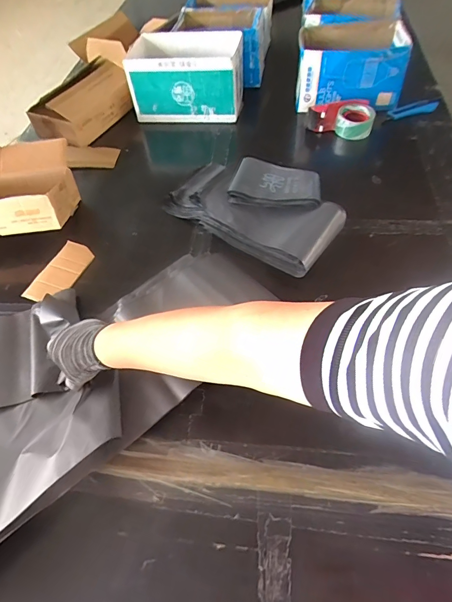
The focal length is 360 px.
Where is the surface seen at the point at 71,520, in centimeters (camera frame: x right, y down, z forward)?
(-20.6, 29.1, 48.3)

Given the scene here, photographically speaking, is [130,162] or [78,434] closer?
[78,434]

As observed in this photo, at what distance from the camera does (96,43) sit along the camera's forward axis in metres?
1.163

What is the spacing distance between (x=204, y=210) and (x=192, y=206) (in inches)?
1.74

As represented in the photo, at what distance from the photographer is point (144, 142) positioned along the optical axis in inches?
49.07

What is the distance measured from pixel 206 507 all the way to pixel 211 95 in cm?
102.7

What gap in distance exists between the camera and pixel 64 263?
0.776 m

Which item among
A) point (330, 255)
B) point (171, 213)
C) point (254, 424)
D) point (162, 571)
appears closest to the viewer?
point (162, 571)

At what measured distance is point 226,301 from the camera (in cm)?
66.6

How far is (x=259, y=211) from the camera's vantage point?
30.32 inches

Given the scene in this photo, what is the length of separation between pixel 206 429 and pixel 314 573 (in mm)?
221

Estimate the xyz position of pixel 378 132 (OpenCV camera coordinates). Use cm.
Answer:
(40.1, -44.4, 95.8)

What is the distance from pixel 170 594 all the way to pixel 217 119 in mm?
1114

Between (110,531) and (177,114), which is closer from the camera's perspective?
(110,531)

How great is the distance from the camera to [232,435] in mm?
541

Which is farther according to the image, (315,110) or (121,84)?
(121,84)

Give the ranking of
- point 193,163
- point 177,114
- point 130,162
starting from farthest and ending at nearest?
point 193,163, point 177,114, point 130,162

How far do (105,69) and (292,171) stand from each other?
0.701m

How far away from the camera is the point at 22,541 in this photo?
1.546ft

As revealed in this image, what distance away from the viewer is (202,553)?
45.2 cm

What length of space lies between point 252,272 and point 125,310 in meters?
0.259

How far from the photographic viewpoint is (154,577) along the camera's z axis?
0.440 meters

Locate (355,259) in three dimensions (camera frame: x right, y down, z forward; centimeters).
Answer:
(27.4, -8.9, 76.7)
